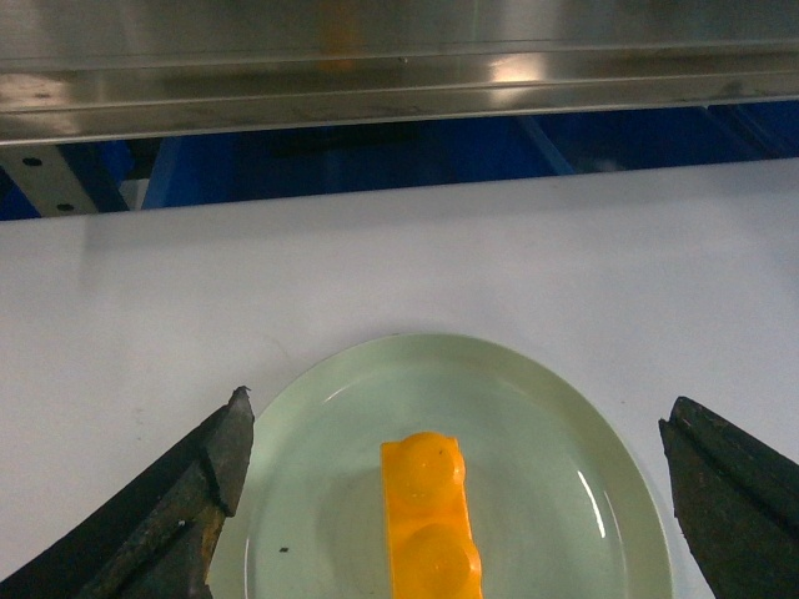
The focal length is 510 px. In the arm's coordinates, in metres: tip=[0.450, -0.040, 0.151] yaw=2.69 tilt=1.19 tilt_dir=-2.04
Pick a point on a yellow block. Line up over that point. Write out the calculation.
Yellow block: at (431, 517)
Going straight down, the gripper lands at: (435, 531)
Offset right in the picture ≈ -0.001 m
Offset up in the picture ≈ 0.005 m
Picture right, in the arm's axes = (cos(yaw), sin(yaw)) = (cos(2.69), sin(2.69)) = (-0.900, 0.436)
Picture up, in the arm's axes = (-sin(yaw), cos(yaw)) = (-0.436, -0.900)
Move = offset right × picture right + offset up × picture up = -0.001 × (-0.900, 0.436) + 0.005 × (-0.436, -0.900) = (-0.001, -0.005) m
Target = tip + move = (0.450, -0.040) + (-0.001, -0.005) = (0.449, -0.045) m
Length of the move = √((-0.001)² + (-0.005)²) = 0.005 m
Lined up before the move (within 0.02 m)? 0.005 < 0.02, so yes
